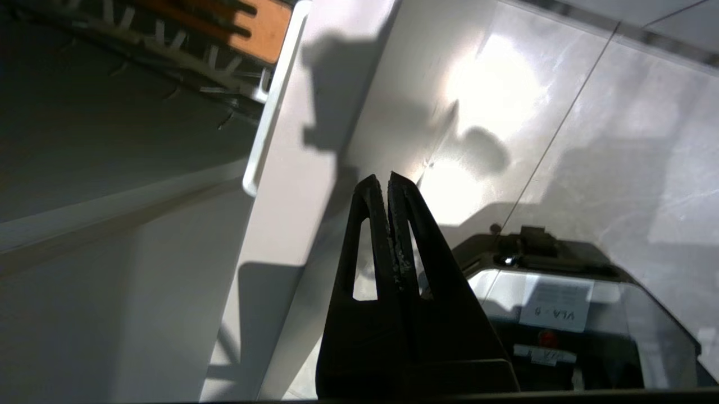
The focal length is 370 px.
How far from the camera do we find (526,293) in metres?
0.64

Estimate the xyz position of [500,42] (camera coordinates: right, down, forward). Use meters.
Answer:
(0.308, -0.355, 0.785)

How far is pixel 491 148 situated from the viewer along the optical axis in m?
0.84

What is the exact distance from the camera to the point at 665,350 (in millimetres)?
577

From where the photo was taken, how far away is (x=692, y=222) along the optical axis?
0.76m

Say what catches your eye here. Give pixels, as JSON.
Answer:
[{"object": "tan wooden strip", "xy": [263, 28]}]

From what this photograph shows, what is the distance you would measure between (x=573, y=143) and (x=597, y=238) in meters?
0.23

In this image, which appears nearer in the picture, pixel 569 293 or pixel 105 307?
pixel 105 307

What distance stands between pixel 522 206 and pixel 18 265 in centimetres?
86.8

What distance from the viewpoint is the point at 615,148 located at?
0.77 metres

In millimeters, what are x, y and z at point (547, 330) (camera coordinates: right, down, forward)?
(335, 218, 642)

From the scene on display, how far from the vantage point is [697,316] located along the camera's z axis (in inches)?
32.60

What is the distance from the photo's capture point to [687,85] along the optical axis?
712mm

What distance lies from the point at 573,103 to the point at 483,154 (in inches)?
8.19

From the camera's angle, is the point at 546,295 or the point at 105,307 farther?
the point at 546,295

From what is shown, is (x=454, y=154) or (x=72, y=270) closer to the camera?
(x=72, y=270)

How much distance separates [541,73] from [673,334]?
540mm

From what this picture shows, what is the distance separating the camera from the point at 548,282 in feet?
2.04
